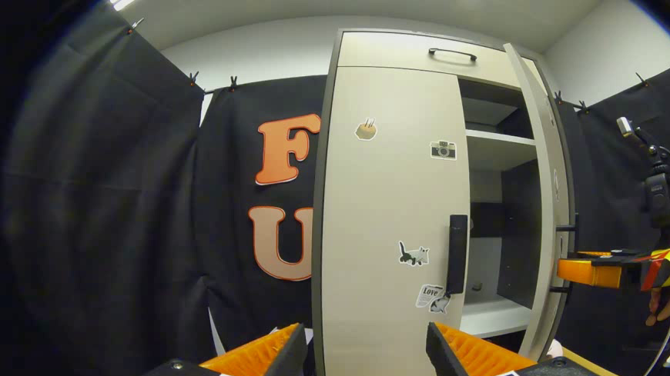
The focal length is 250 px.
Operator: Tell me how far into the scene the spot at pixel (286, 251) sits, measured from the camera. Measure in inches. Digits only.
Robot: 33.7
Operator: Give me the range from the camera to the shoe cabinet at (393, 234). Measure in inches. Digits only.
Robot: 14.9
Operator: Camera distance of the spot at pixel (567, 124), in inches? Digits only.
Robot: 26.8
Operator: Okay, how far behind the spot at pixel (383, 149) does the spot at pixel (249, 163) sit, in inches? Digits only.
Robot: 20.4
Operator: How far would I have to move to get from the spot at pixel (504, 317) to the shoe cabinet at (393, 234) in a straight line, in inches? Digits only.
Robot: 14.8
